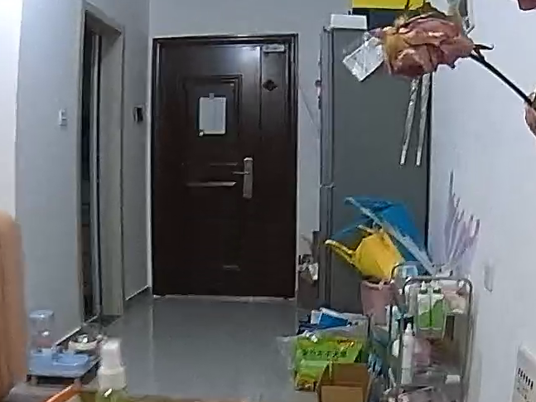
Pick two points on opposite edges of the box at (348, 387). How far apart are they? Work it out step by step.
Physical size ~ 19.5 cm
Endpoints: (317, 387), (369, 387)
Apparent size = 369 - 317 = 52 px
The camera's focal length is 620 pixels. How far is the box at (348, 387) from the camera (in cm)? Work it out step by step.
Depth = focal length * physical size / apparent size = 620 * 19.5 / 52 = 232.5 cm
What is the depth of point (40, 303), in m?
3.13
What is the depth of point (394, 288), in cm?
235.1
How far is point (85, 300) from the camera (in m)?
3.94
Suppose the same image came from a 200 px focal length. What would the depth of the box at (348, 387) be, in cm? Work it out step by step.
Depth = focal length * physical size / apparent size = 200 * 19.5 / 52 = 75.0 cm
